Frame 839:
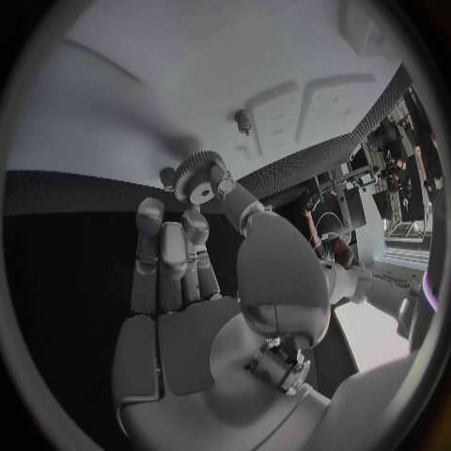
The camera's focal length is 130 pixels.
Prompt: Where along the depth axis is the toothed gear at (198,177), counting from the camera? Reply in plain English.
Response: Approximately 4.7 inches.

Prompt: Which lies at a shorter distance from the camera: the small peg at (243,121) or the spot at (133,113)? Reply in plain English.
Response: The spot at (133,113), by the look of it.

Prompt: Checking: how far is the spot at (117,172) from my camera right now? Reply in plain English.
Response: 4.4 inches or so.

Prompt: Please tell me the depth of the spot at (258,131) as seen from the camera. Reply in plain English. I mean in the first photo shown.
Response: Maybe 5.1 inches.

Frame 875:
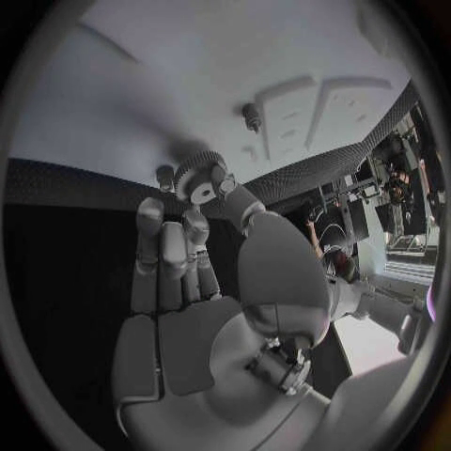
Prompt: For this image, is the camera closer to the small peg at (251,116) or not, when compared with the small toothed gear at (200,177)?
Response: yes

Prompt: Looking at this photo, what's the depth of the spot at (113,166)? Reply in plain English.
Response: I'd estimate 3.9 inches.

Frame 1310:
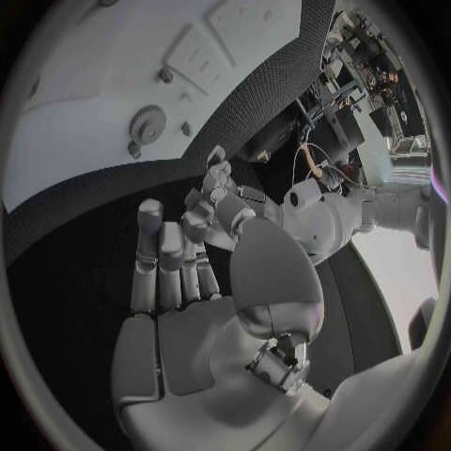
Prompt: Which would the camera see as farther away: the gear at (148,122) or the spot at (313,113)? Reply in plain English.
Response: The spot at (313,113), it's more distant.

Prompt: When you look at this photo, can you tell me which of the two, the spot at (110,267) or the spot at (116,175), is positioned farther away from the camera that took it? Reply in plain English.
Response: The spot at (110,267) is more distant.

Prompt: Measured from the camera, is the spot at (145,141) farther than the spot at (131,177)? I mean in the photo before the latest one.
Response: no

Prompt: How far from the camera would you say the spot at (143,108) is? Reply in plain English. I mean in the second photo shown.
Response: 2.5 inches.

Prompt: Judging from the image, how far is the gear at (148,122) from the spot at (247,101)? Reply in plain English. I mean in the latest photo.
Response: Around 10.8 inches.

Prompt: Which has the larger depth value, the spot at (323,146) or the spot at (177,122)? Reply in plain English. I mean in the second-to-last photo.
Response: The spot at (323,146) is the more distant one.

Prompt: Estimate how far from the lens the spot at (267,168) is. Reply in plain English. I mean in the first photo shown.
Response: Around 10.9 inches.

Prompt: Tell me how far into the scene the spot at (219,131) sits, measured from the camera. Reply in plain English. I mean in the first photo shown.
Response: That's 4.8 inches.

